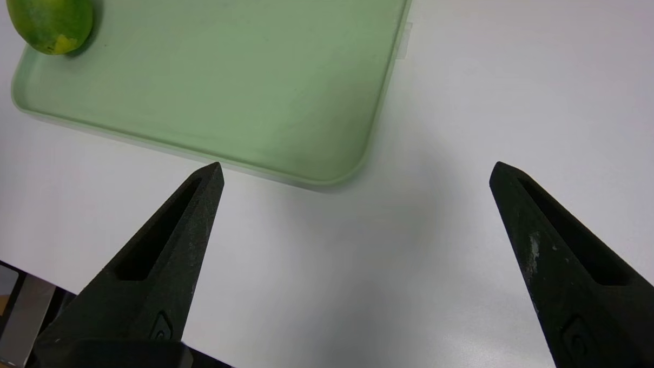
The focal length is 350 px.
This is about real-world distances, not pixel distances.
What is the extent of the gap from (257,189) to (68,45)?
0.781 feet

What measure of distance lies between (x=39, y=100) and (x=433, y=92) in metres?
0.386

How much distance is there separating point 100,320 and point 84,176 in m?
0.322

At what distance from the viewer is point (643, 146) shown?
213 mm

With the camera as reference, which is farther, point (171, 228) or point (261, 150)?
point (261, 150)

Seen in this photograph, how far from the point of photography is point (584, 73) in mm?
230

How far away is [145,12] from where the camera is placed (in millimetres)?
342

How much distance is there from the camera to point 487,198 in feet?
0.756

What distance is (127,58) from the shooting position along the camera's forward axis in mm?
336

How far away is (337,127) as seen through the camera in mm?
265

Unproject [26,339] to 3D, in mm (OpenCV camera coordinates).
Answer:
(-375, 193, 429)

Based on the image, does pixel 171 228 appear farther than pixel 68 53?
No

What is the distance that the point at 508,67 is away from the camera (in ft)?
0.799

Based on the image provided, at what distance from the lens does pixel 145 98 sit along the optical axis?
0.320 m

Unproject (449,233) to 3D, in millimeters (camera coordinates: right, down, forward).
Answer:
(81, 33, 232)

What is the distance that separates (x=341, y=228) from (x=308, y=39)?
15.6 cm

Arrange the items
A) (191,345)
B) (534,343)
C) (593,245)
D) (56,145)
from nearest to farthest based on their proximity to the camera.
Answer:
1. (593,245)
2. (534,343)
3. (191,345)
4. (56,145)

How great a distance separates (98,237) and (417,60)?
306 millimetres

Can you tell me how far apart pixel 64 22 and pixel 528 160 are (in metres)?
0.400

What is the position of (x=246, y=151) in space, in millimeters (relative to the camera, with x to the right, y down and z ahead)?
(-65, -26, 281)

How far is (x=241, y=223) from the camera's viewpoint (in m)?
0.273

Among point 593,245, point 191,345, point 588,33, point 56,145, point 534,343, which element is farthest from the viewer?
point 56,145

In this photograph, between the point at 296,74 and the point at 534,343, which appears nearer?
the point at 534,343
